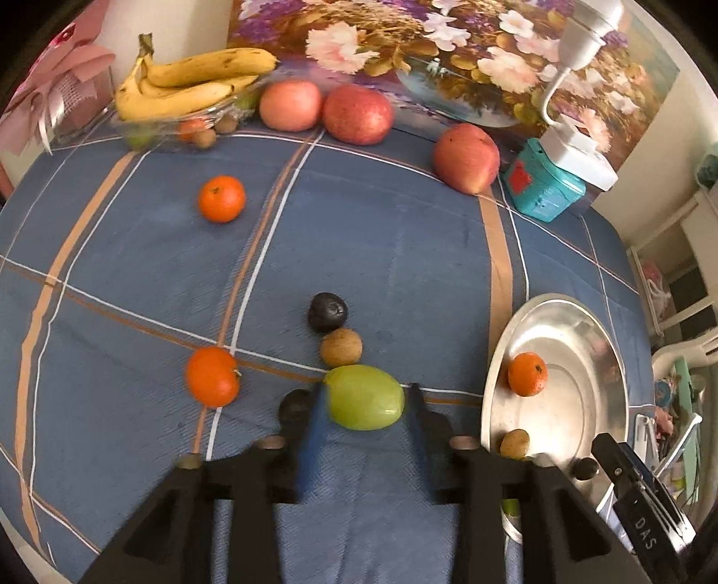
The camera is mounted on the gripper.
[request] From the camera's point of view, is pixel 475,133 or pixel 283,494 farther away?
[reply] Pixel 475,133.
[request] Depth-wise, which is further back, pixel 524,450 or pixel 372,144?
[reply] Pixel 372,144.
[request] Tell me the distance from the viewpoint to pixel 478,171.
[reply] Approximately 24 cm.
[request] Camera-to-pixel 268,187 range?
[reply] Approximately 23 cm.
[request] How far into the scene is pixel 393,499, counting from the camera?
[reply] Approximately 14 cm.
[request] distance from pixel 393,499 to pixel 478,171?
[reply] Approximately 29 cm.
